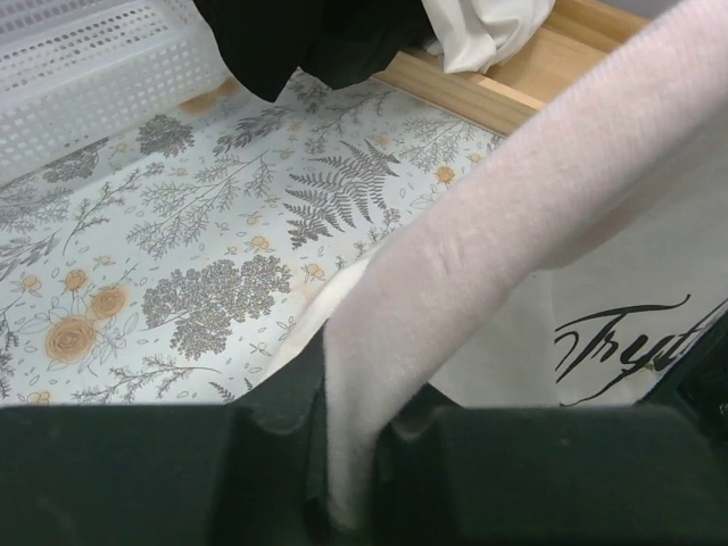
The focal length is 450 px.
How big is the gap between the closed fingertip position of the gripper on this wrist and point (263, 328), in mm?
253

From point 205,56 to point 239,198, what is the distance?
14.6cm

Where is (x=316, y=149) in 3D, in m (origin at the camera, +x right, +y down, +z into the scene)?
(-0.041, -0.138, 0.482)

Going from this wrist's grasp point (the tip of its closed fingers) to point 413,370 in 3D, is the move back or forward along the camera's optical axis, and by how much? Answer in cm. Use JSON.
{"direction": "back", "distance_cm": 7.8}

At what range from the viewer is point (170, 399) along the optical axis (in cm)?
35.5

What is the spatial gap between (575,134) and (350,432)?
0.058 metres

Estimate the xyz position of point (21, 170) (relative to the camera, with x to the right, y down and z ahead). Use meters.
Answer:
(-0.320, -0.103, 0.422)

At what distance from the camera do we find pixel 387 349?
7.2cm

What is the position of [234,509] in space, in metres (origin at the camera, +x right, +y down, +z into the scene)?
(-0.008, 0.016, 0.030)

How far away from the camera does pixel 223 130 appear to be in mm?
485

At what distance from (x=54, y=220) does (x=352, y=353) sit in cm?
45.1

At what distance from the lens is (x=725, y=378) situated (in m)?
0.398

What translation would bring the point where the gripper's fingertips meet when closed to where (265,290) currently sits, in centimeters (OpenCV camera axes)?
(-8.0, -0.6, 25.5)

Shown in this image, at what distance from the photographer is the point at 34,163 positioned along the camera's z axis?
425 millimetres

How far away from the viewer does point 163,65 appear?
16.53 inches

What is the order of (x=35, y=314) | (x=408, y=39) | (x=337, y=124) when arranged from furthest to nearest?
(x=337, y=124)
(x=408, y=39)
(x=35, y=314)

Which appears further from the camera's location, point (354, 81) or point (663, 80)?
point (354, 81)

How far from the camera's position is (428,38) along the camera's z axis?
47.2 cm

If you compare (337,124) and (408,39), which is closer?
(408,39)

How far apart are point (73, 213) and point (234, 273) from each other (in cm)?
17.1

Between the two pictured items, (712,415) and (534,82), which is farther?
(534,82)

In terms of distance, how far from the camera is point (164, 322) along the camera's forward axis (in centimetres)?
38.4

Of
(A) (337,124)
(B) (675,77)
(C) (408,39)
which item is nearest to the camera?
(B) (675,77)

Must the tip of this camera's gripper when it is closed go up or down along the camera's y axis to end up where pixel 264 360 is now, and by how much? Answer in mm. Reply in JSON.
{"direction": "down", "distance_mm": 52}

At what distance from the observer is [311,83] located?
527 millimetres

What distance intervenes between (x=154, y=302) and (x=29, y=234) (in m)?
0.142

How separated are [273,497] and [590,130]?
6.3 cm
